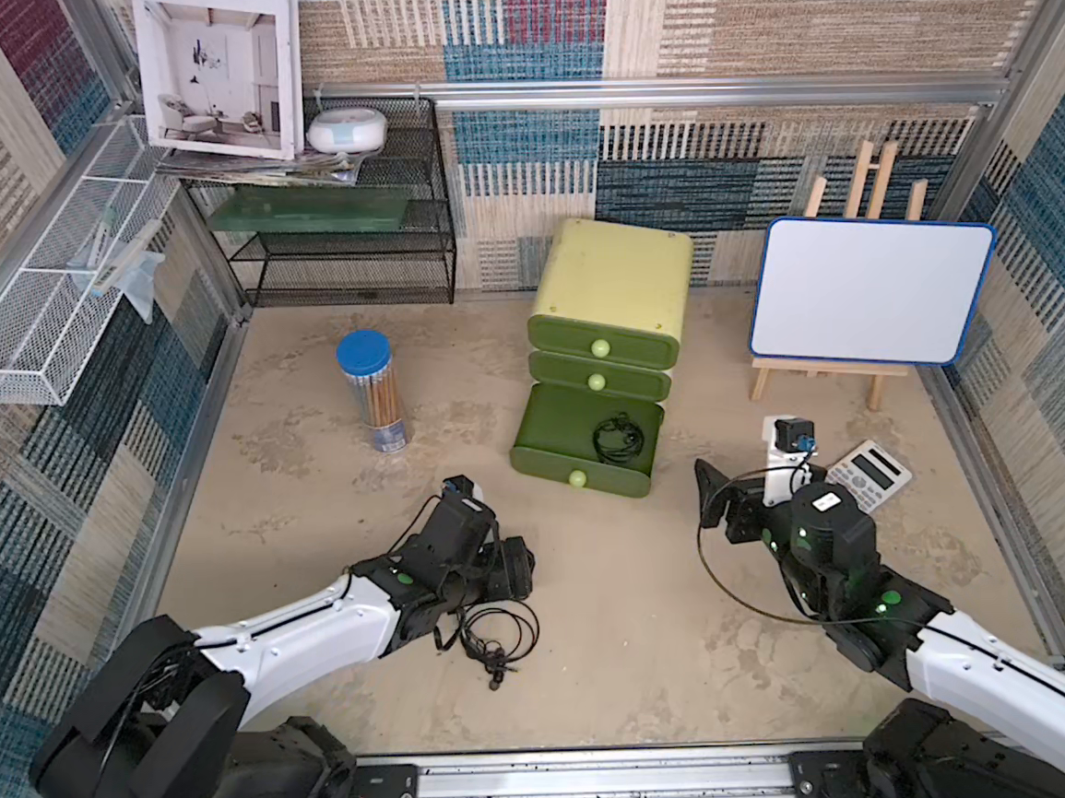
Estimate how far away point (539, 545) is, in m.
0.951
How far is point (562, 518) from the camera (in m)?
0.964
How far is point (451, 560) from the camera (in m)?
0.700
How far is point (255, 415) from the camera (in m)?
1.086
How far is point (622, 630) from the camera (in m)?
0.868
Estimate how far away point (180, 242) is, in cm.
110.6
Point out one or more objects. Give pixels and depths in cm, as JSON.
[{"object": "black earphones large loop", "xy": [597, 431], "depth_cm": 103.5}, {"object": "black earphones round coil", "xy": [616, 438], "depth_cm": 103.3}, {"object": "green sheet on shelf", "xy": [240, 212], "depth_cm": 102.2}, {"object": "blue-lid pencil canister", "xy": [364, 357], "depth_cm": 88.7}, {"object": "white calculator", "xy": [873, 477], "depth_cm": 98.3}, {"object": "green three-drawer cabinet", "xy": [605, 324], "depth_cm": 88.9}]
